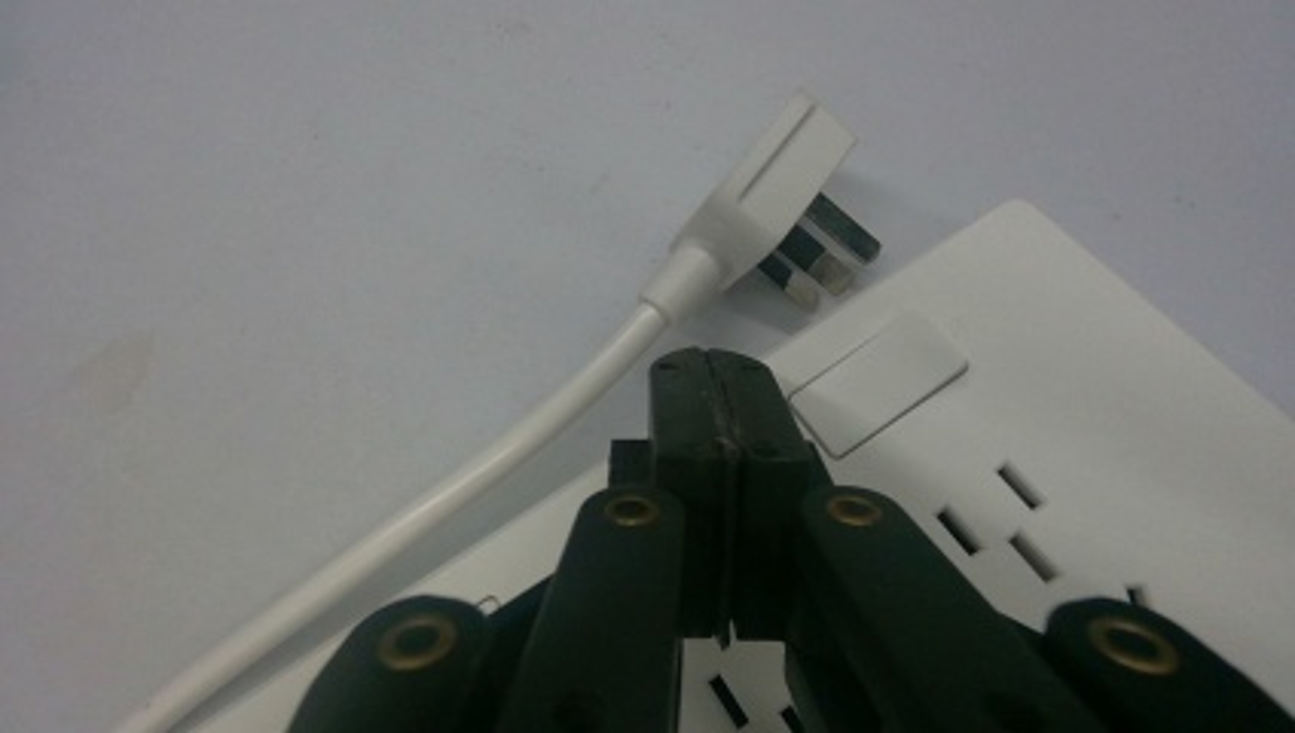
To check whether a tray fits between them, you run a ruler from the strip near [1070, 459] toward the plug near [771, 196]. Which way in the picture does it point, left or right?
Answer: Left
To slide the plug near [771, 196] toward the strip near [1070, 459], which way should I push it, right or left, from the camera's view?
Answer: Right
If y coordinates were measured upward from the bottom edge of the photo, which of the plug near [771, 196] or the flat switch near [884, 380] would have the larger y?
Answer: The plug
